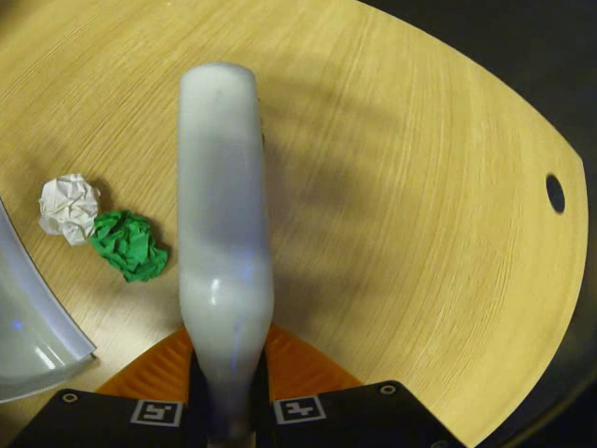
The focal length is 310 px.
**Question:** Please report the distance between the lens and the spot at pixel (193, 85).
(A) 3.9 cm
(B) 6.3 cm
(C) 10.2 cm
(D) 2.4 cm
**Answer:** (C) 10.2 cm

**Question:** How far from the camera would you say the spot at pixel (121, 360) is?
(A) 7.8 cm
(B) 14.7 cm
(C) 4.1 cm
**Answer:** (B) 14.7 cm

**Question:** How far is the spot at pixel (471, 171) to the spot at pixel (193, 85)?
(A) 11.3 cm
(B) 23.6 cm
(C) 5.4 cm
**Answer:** (B) 23.6 cm

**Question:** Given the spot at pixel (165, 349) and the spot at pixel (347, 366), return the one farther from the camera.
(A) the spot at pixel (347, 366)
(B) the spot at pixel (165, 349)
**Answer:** (A) the spot at pixel (347, 366)

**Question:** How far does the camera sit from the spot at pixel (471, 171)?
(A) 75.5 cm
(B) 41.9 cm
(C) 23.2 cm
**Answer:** (C) 23.2 cm

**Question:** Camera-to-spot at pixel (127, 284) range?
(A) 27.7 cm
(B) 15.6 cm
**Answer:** (B) 15.6 cm

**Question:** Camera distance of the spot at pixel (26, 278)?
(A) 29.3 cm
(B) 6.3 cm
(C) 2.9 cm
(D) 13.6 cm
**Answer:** (D) 13.6 cm

